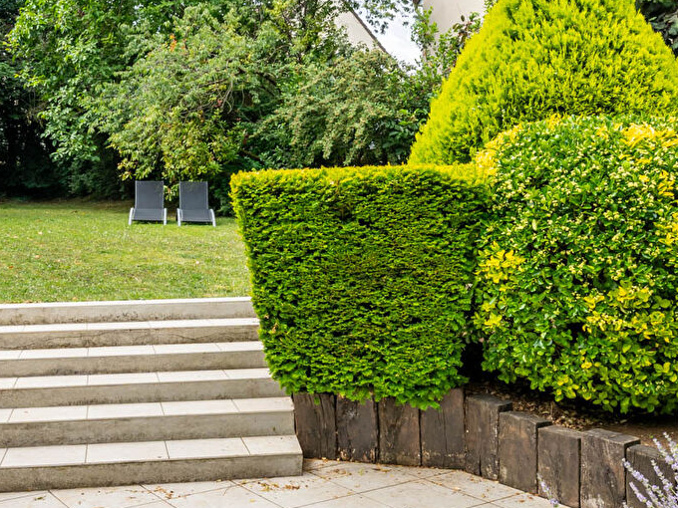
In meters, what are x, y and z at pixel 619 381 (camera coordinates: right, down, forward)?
(1.30, 0.62, 4.02)

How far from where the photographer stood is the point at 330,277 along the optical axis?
4.40m

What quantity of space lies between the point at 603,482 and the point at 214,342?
2.59 meters

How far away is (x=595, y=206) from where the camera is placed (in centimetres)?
405

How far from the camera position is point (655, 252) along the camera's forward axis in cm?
389

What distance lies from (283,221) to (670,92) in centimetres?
263

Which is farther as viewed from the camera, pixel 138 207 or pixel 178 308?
pixel 138 207

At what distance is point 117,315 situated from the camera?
17.8 feet

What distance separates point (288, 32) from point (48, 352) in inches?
459

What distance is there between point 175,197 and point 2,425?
33.9 feet

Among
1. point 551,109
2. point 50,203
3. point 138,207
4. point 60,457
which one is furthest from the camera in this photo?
point 50,203

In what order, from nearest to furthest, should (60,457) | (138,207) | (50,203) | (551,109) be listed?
(60,457)
(551,109)
(138,207)
(50,203)

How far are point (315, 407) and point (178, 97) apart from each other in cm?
1017

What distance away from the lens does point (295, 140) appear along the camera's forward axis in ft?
42.5

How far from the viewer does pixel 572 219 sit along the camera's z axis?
161 inches

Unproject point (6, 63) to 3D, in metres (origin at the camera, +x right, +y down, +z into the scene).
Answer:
(-9.89, -5.74, 21.05)

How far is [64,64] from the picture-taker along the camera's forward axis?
17.7 metres

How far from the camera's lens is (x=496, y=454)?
14.6 ft

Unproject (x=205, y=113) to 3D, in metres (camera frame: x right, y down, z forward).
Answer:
(-2.49, -2.61, 13.77)

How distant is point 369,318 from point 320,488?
0.99 metres

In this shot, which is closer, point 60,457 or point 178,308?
point 60,457

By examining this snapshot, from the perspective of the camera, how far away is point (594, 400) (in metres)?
4.17

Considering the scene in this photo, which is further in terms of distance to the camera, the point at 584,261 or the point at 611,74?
the point at 611,74
